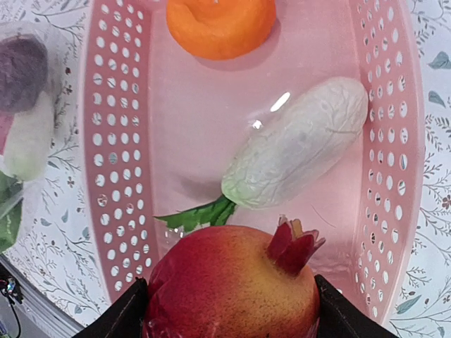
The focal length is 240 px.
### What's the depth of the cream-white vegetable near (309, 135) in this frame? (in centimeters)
It's roughly 14.1 cm from the lens.

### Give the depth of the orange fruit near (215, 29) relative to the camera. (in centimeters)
Depth: 14.2 cm.

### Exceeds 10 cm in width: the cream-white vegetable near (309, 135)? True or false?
False

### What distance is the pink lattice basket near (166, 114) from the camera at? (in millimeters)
I'd say 212 mm.

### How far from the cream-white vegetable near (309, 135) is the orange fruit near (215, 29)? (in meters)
Looks like 0.092 m.

